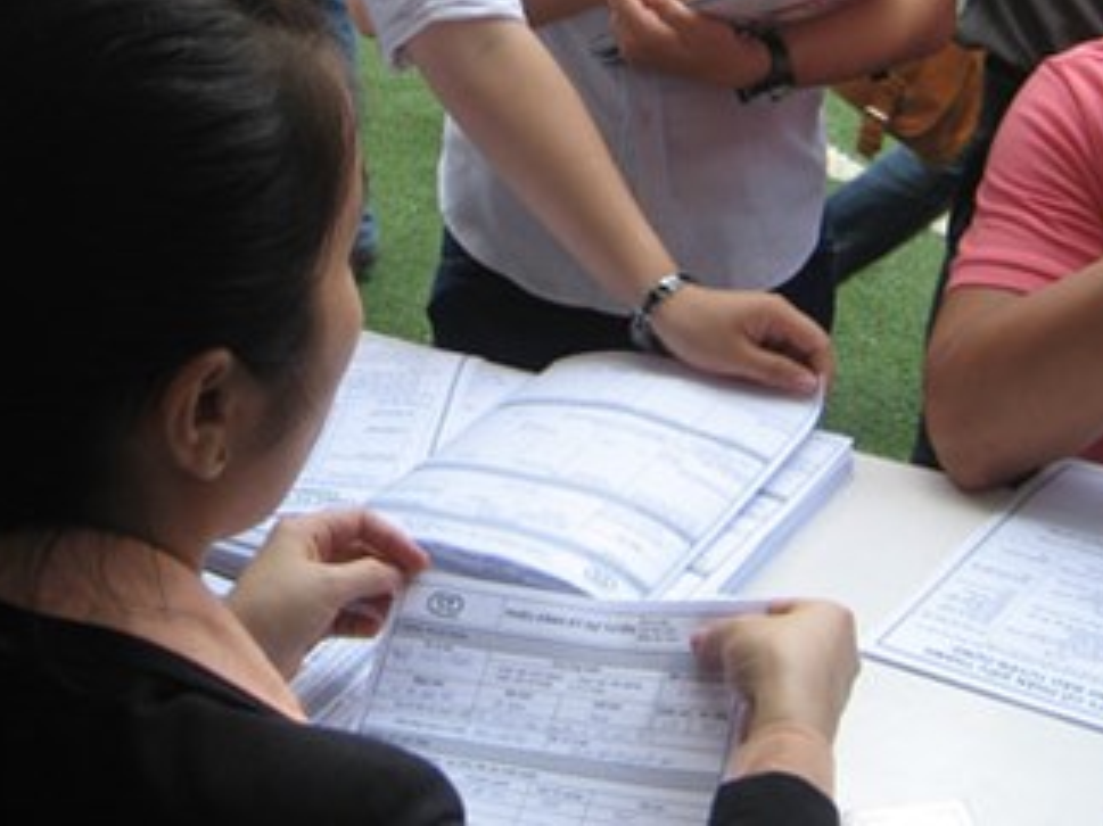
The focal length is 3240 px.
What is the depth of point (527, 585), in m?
1.822
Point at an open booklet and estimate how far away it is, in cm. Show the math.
Pixel: (565, 472)
Edges: (312, 459), (838, 479)
Span in the image = √((838 - 312)² + (479 - 459)²) = 526 px
Real span ≈ 31.7 cm
Distance from the camera = focal length × real span / span in the image = 3240 × 31.7 / 526 = 195.3 cm
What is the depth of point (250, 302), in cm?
153.4
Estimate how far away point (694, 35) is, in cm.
229.4
